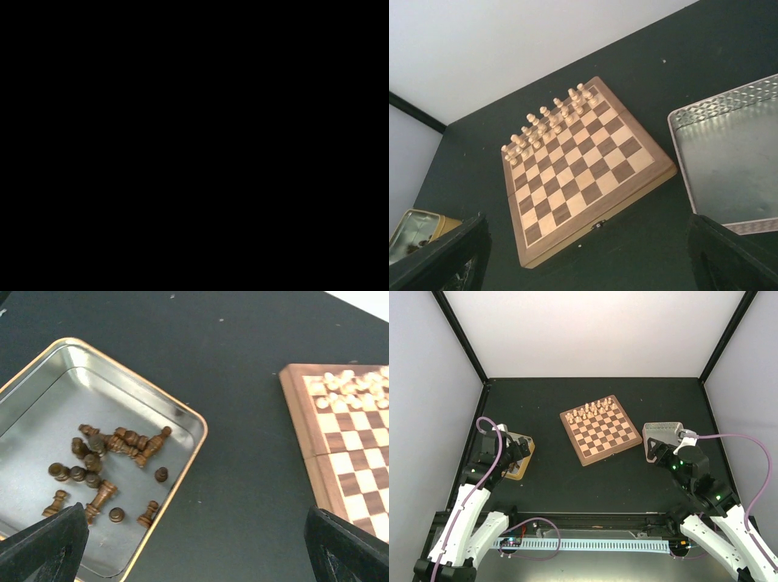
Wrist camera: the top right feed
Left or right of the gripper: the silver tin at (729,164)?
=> right
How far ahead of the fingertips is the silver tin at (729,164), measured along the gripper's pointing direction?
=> about 8.0 inches
